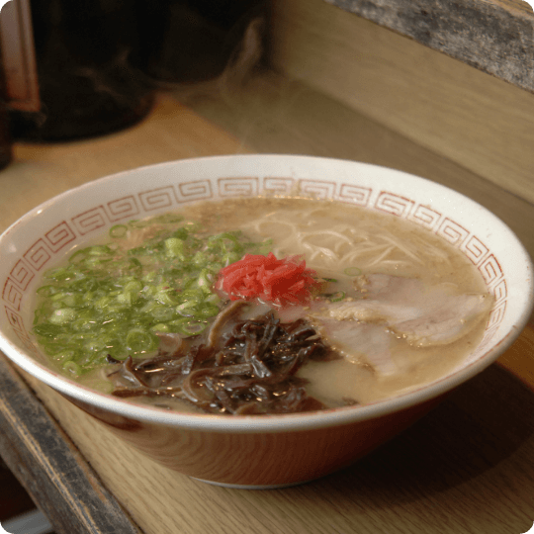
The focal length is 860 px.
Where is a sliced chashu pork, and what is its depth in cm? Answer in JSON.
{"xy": [412, 308], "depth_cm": 31.8}
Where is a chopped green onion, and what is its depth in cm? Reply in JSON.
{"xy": [133, 293], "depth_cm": 32.7}
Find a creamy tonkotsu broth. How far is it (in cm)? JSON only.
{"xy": [344, 312], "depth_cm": 31.3}
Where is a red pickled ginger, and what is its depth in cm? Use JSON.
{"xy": [268, 280], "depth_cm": 31.9}
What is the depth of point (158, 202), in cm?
38.7
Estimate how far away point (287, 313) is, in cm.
31.8
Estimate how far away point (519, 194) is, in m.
0.474
